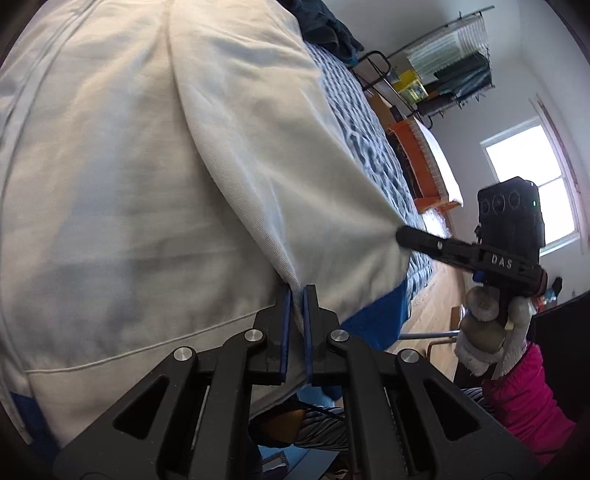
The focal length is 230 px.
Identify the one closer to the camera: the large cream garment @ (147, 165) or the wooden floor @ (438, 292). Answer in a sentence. Of the large cream garment @ (147, 165) and the wooden floor @ (438, 292), the one in front from the camera's view is the large cream garment.
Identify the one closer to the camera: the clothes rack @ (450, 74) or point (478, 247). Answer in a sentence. Of the clothes rack @ (450, 74) and point (478, 247), the one in front from the camera's view is point (478, 247).
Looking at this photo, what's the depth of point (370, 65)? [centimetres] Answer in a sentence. Measured from the camera, point (370, 65) is 158.2 centimetres away.
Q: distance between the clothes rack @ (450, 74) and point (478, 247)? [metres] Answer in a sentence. The clothes rack @ (450, 74) and point (478, 247) sit about 2.398 metres from each other.
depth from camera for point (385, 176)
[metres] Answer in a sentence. Looking through the camera, point (385, 176) is about 0.317 metres away.
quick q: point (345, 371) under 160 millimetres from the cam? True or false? True
